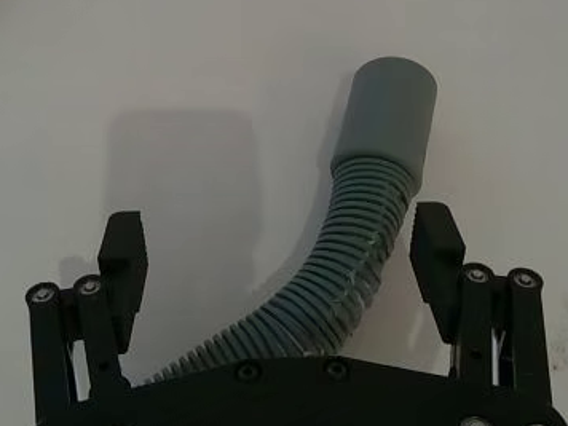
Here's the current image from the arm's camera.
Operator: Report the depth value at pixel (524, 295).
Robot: 0.148 m
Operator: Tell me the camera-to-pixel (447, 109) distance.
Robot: 0.205 m
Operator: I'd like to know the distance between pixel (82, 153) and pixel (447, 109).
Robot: 0.118 m
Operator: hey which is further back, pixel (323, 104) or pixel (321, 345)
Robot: pixel (323, 104)
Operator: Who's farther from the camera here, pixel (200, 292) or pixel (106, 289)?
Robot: pixel (200, 292)
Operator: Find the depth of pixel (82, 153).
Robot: 0.191 m
